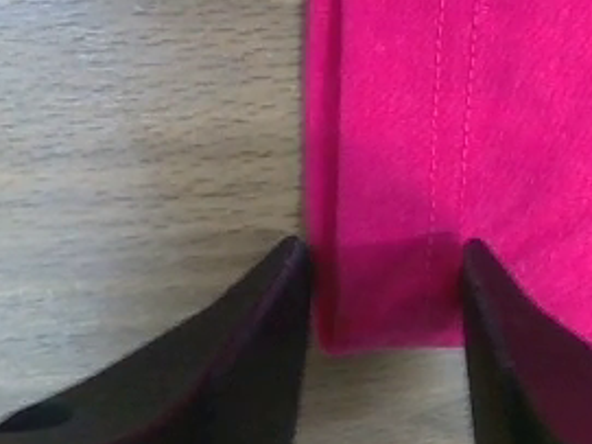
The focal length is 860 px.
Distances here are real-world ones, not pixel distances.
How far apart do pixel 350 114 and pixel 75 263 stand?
0.176 feet

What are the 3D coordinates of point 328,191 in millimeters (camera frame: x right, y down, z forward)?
(6, -6, 152)

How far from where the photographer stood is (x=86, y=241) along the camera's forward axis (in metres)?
0.154

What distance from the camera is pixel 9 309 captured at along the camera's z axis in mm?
156

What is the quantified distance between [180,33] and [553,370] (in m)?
0.088

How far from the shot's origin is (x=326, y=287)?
15.5 cm

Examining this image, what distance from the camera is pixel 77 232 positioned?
6.03 inches

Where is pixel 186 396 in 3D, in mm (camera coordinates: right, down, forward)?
(-10, 16, 84)

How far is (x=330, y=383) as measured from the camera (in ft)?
0.533

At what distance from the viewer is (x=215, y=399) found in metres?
0.084

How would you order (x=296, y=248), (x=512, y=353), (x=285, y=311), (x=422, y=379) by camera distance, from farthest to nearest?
(x=422, y=379), (x=296, y=248), (x=285, y=311), (x=512, y=353)

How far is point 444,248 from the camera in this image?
0.155 m

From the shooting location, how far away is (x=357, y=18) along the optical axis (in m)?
0.144

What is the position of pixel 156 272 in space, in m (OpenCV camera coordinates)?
(-0.024, 0.008, 0.156)

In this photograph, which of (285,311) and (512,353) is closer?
(512,353)

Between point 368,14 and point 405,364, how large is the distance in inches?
2.57

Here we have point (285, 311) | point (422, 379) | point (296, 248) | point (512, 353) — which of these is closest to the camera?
point (512, 353)

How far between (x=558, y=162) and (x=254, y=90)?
56mm

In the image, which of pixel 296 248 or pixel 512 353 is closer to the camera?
pixel 512 353

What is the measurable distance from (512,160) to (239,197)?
1.94 inches

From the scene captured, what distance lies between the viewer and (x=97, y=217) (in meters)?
0.153

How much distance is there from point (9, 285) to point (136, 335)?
0.90 inches
